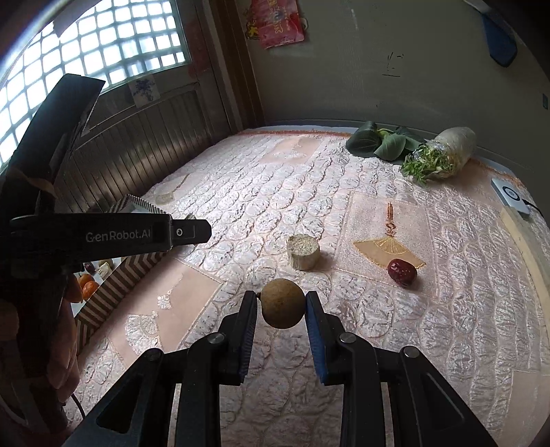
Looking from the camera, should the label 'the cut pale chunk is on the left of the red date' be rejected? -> No.
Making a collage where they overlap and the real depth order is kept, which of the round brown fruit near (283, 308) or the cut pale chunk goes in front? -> The round brown fruit.
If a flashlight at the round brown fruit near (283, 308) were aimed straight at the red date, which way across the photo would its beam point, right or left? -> Right.
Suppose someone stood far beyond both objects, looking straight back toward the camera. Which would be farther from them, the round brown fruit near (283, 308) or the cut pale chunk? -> The round brown fruit.
